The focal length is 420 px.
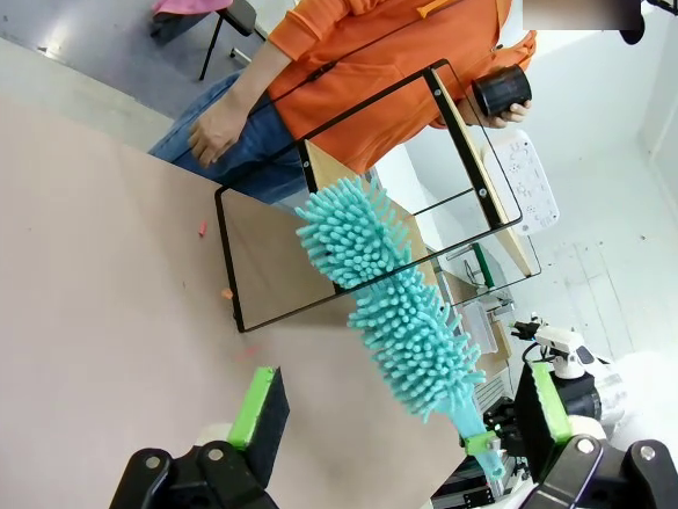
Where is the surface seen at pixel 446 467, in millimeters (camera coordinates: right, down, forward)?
(260, 517, 906)

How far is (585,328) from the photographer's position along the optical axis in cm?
312.7

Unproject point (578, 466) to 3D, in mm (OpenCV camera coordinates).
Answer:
(57, 51, 80)

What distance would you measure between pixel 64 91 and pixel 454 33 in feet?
4.978

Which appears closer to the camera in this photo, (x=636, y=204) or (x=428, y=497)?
(x=428, y=497)

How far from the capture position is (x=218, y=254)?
54.1cm

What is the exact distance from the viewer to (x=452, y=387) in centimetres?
42.8

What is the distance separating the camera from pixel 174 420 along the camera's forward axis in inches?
14.86

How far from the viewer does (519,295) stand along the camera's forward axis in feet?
11.445

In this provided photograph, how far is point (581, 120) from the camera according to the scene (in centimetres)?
269.1

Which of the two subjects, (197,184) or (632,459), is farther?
(197,184)

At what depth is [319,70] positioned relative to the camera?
0.688 m

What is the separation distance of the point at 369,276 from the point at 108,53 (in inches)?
76.42

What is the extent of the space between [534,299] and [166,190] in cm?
353.5

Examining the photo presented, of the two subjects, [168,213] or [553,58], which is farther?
[553,58]

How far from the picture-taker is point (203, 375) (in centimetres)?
43.7

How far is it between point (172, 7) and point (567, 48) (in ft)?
7.309
